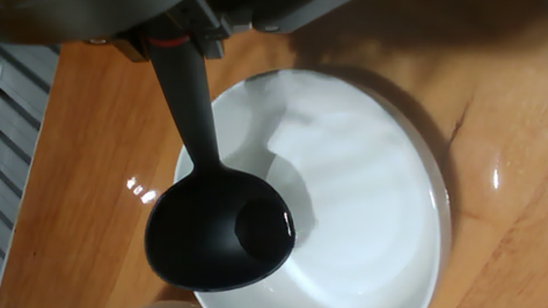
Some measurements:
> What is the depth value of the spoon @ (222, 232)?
11.2 inches
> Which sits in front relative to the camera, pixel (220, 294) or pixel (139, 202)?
pixel (220, 294)
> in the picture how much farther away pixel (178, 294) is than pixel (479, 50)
6.1 inches
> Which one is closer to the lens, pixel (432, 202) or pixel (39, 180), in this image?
pixel (432, 202)
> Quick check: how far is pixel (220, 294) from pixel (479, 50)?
9.0 inches
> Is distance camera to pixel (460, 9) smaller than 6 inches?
no
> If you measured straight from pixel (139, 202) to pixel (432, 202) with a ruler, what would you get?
12.3 inches
